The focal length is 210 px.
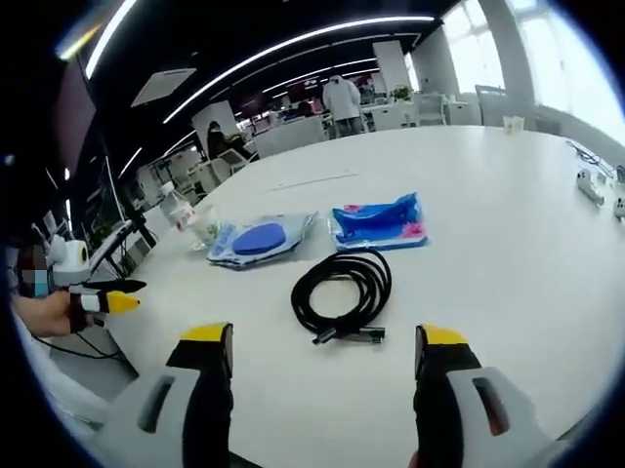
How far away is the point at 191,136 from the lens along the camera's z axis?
437.2 centimetres

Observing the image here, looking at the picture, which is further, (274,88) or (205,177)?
(274,88)

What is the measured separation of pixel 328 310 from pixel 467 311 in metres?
0.148

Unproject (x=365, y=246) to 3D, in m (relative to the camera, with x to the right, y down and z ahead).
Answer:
(0.058, 0.013, 0.273)

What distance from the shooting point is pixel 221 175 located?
3400mm

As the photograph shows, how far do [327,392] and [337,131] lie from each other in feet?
9.936

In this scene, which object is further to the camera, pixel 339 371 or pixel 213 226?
pixel 213 226

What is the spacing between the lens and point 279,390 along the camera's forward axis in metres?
0.150

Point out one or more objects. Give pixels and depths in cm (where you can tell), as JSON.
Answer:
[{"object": "clear plastic bag", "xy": [203, 226]}, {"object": "coiled black cable", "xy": [344, 292]}, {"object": "blue wipes-style pack", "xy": [378, 220], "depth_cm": 28.8}, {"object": "white table", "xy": [508, 194]}]

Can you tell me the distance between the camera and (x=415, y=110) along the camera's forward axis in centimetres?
238.0

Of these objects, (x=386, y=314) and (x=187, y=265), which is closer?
(x=386, y=314)

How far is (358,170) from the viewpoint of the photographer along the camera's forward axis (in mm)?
525

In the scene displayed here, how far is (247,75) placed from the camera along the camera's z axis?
3.752m

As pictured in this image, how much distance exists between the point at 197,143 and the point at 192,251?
229.62 inches

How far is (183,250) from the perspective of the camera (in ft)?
1.520

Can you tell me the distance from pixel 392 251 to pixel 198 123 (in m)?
6.165

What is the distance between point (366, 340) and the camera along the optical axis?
17.3 centimetres

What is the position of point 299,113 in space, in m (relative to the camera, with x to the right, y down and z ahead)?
(-0.356, -1.902, 2.751)
